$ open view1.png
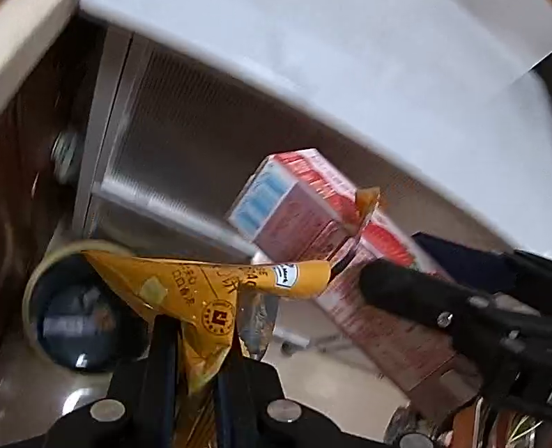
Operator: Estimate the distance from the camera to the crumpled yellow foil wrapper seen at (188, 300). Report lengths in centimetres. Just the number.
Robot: 10.6
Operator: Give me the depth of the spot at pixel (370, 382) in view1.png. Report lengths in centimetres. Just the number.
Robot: 118.2
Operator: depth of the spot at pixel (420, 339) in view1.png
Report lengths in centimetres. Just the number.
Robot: 17.0
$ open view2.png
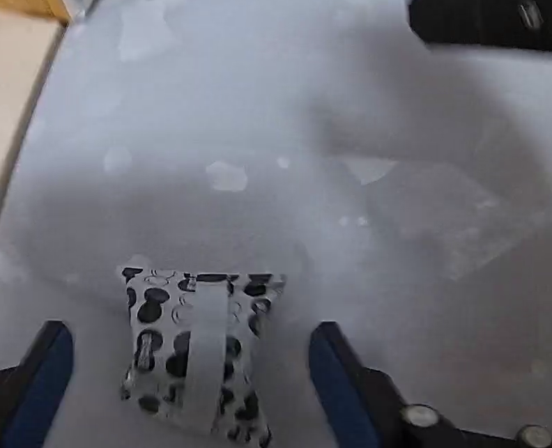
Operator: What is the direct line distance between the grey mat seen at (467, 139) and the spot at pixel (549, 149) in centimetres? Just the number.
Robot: 6.5
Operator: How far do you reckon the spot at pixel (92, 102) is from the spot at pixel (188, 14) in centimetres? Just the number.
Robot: 7.8
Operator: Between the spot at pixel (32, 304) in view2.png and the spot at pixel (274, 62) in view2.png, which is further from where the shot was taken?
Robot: spot at pixel (274, 62) in view2.png
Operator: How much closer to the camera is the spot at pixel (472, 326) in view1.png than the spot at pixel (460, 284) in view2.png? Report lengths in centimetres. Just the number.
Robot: 4.4
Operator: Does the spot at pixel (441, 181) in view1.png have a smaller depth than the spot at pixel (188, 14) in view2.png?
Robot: No
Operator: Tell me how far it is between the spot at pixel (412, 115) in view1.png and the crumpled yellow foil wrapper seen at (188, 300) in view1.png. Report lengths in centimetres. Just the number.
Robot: 31.3
